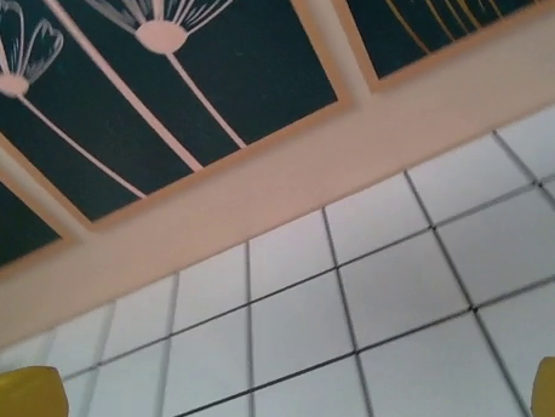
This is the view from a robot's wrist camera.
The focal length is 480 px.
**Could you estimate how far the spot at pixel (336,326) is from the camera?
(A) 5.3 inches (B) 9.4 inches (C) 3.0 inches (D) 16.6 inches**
D

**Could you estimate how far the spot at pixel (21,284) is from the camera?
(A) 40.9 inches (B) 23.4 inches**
B

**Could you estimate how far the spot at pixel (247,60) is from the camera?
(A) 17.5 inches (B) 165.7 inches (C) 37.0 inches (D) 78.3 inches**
A

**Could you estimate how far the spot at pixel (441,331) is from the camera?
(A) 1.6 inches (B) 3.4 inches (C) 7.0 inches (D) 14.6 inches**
D

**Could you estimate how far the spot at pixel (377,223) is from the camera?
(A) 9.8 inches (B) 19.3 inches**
B

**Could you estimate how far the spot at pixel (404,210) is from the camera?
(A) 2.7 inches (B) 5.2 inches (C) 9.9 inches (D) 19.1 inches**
D

